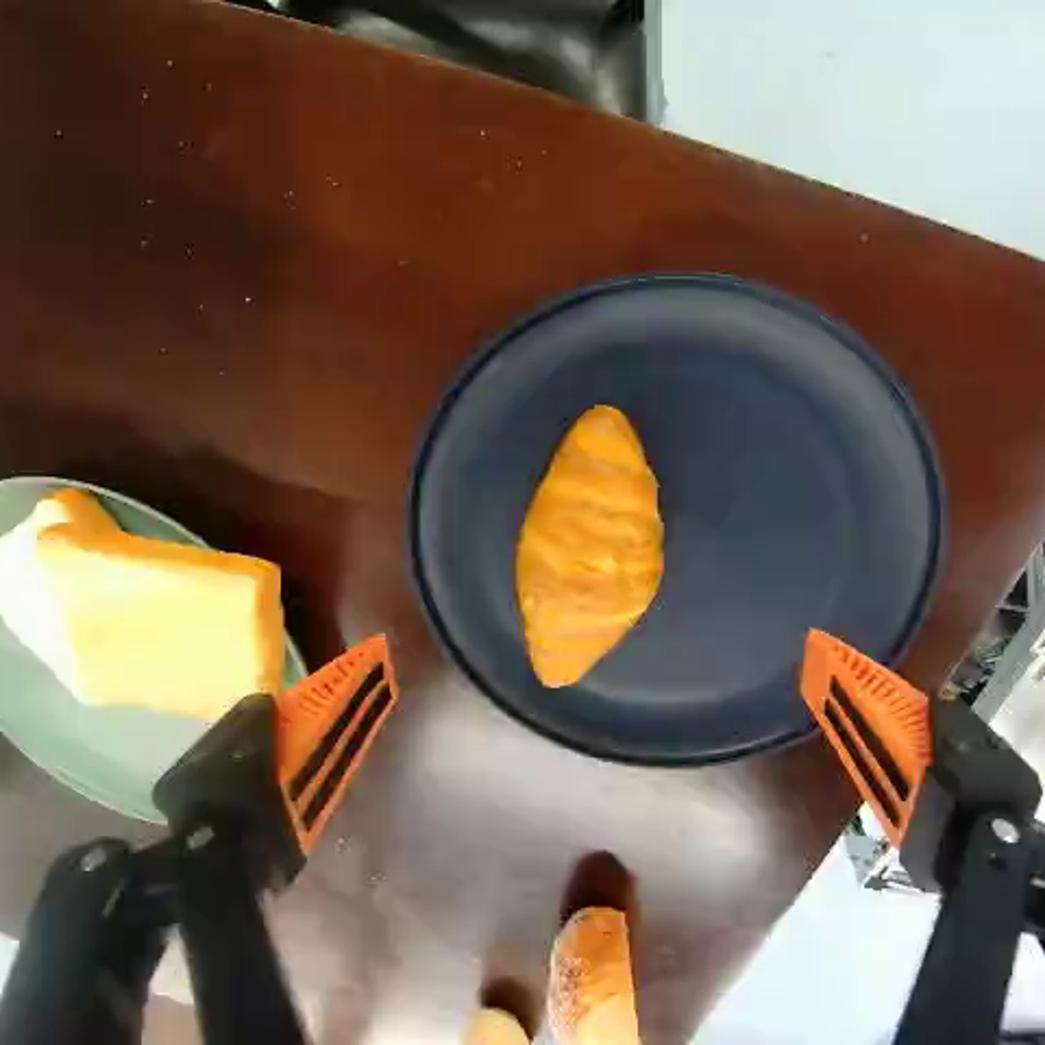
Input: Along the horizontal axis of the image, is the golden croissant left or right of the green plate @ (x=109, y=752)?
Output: right
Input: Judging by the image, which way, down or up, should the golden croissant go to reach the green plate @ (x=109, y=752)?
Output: down
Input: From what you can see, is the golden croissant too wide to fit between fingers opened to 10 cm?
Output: nope
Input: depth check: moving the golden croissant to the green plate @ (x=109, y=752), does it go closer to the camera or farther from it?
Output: farther
